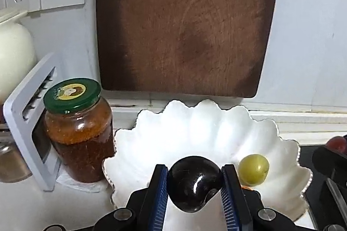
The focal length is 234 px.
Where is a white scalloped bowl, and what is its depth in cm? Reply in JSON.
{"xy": [287, 157], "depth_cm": 34.3}
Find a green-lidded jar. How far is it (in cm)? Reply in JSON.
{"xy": [79, 130], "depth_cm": 27.3}
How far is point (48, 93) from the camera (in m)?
0.273
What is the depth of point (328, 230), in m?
0.060
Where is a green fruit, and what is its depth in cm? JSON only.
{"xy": [253, 165], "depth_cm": 32.7}
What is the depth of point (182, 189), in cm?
10.7
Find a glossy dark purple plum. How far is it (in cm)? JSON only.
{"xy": [194, 187], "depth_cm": 10.7}
